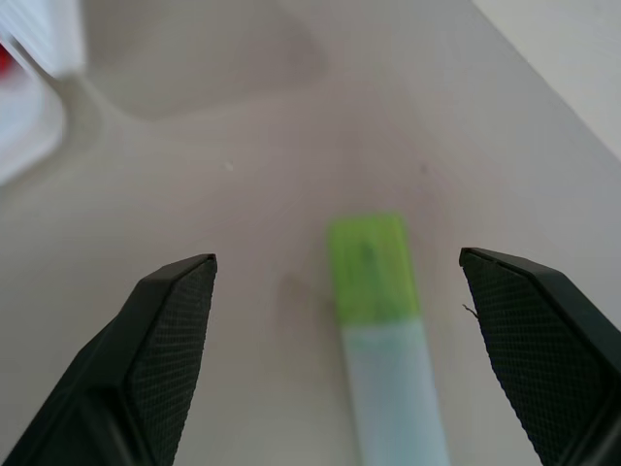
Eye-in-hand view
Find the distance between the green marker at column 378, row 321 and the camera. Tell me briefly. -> The depth is 11.7 centimetres.
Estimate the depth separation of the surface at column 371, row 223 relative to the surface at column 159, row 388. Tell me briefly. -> by 6.0 centimetres
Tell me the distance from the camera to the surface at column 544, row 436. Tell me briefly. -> Depth: 6.9 centimetres.
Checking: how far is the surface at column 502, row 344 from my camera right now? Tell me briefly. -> 8.3 centimetres or so.
